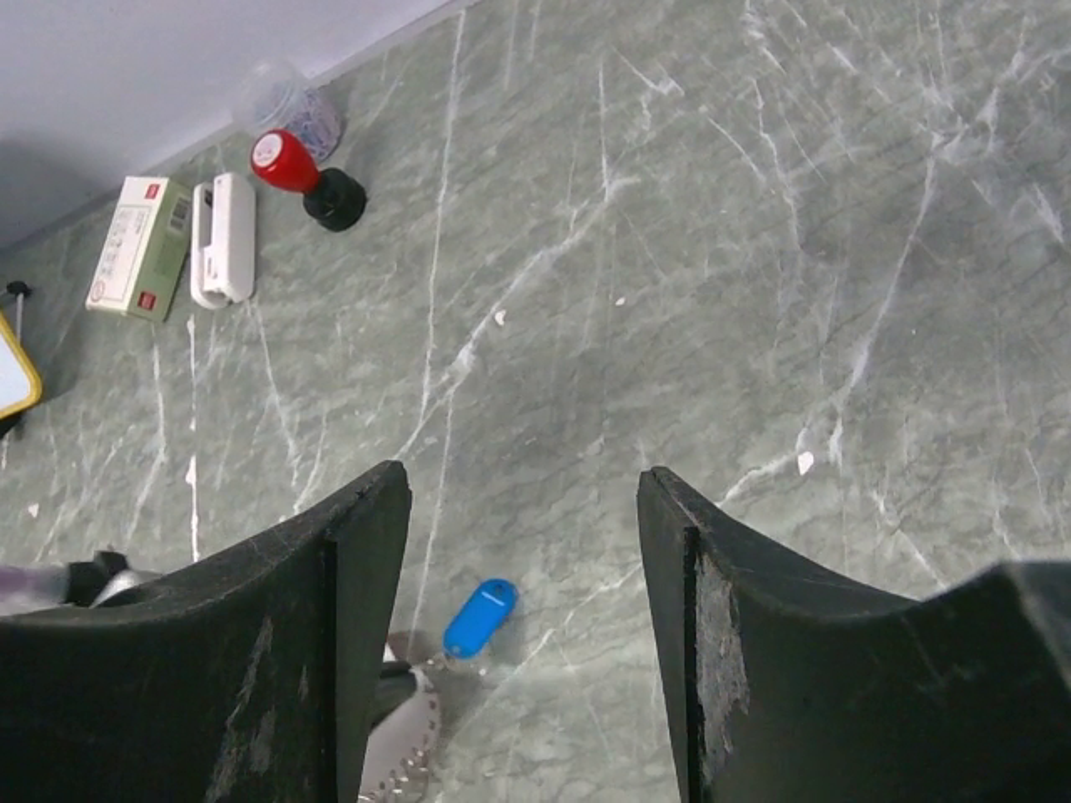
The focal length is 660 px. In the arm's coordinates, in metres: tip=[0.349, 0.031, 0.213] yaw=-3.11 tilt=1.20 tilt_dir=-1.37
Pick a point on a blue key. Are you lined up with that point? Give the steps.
Blue key: pixel (492, 601)
Going straight down, the gripper lands at: (704, 533)
Gap right in the image ≈ -0.109 m
Gap up in the image ≈ -0.034 m
Image right, in the arm's axes = (cos(yaw), sin(yaw)) = (cos(-3.11), sin(-3.11)) = (-1.000, -0.032)
Image up, in the arm's axes = (-sin(yaw), cos(yaw)) = (0.032, -1.000)
Move = gap right × image right + gap up × image up = -0.109 × (-1.000, -0.032) + (-0.034) × (0.032, -1.000) = (0.108, 0.037) m
New position = tip + move = (0.349, 0.031) + (0.108, 0.037) = (0.457, 0.068) m
Distance to move = √(0.108² + 0.037²) = 0.114 m
Lined up (within 0.02 m)? 0.114 ≥ 0.02, so no
